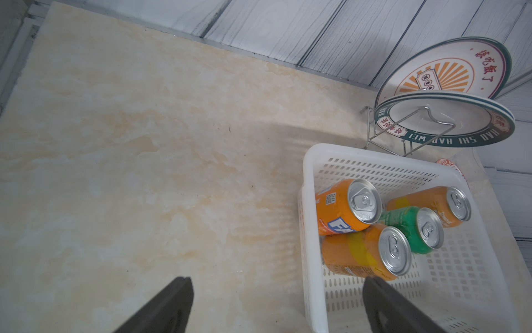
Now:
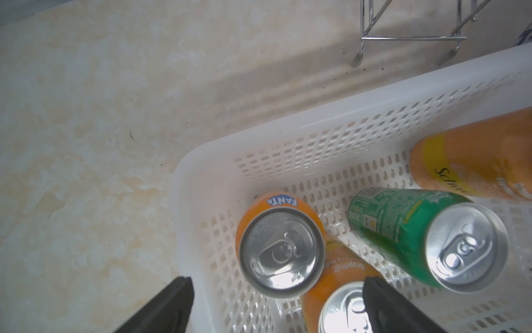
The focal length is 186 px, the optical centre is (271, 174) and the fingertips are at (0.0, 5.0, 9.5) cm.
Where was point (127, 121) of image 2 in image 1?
[229, 120]
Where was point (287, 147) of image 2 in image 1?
[350, 165]
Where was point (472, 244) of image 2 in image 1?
[432, 228]
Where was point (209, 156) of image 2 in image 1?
[324, 149]
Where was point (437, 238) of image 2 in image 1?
[419, 221]
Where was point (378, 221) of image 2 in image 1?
[386, 220]
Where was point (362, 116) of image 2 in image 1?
[384, 164]
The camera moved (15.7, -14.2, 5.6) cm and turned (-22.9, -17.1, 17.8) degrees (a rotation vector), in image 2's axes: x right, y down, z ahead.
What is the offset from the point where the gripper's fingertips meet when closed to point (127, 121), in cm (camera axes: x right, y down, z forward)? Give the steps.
Match in image 1: (229, 120)
Lens distortion: small
Corrected for the turn = (229, 120) rotated by (22.9, 17.1, -17.8) degrees = (252, 39)
Parallax in x = 252 - 127 = 125 px
Pixels from centre = 252 - 271 = -19 px
Depth = (focal length * move right - pixels from centre * move ahead) / parallax = (186 * 15.7 - (-19) * 5.6) / 125 = (2920.2 - (-106.4)) / 125 = 3026.6 / 125 = 24.2 cm
Right of the camera ~ -18.9 cm
Down from the camera ~ -6.5 cm
Offset = (right, down, depth) - fingertips = (-18.9, -6.5, 24.2) - (0.0, 5.0, 9.5) = (-18.9, -11.5, 14.7) cm
Is that point where the fingertips would close? no
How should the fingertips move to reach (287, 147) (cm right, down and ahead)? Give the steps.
Match in image 1: (350, 165)
Lens distortion: small
Corrected for the turn = (350, 165) rotated by (22.9, 17.1, -17.8) degrees = (424, 28)
Parallax in x = 424 - 287 = 137 px
Pixels from centre = 424 - 271 = 153 px
Depth = (focal length * move right - pixels from centre * move ahead) / parallax = (186 * 15.7 - 153 * 5.6) / 137 = (2920.2 - 856.8) / 137 = 2063.4 / 137 = 15.1 cm
Right of the camera ~ 1.3 cm
Down from the camera ~ -2.0 cm
Offset = (right, down, depth) - fingertips = (1.3, -2.0, 15.1) - (0.0, 5.0, 9.5) = (1.3, -7.0, 5.6) cm
Is that point where the fingertips would close? no
